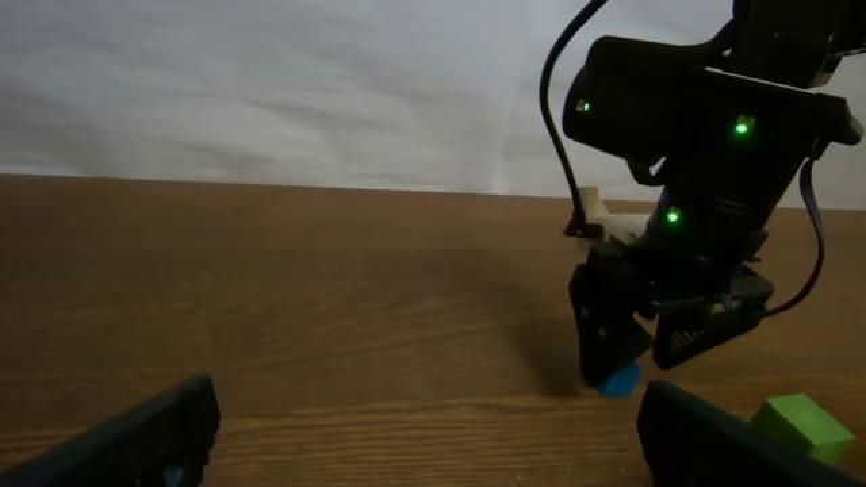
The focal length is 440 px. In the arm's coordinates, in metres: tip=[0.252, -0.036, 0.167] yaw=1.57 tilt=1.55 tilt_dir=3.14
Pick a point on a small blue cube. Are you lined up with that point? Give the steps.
Small blue cube: at (617, 386)
Where the gripper would land if it went straight down: below the image
Error right in the image ≈ 0.163 m
Error up in the image ≈ 0.191 m
Image right, in the arm's axes = (cos(yaw), sin(yaw)) = (cos(1.57), sin(1.57)) = (0.001, 1.000)
Image up, in the arm's axes = (-sin(yaw), cos(yaw)) = (-1.000, 0.001)
Move = error right * image right + error up * image up = 0.163 * (0.001, 1.000) + 0.191 * (-1.000, 0.001) = (-0.191, 0.163) m
New position = tip + move = (0.252, -0.036) + (-0.191, 0.163) = (0.061, 0.127) m
Distance to move = sqrt((-0.191)^2 + 0.163^2) = 0.251 m
Lined up (within 0.02 m)? 0.251 >= 0.02, so no
